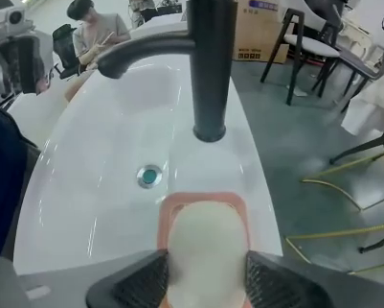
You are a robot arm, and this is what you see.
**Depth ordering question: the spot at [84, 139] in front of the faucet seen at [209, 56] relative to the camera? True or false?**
False

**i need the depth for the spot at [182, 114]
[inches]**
9.7

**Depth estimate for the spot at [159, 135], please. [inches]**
14.8

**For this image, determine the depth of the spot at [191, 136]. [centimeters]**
21.2

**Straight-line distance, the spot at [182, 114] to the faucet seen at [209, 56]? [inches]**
5.3

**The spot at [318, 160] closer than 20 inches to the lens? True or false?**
False

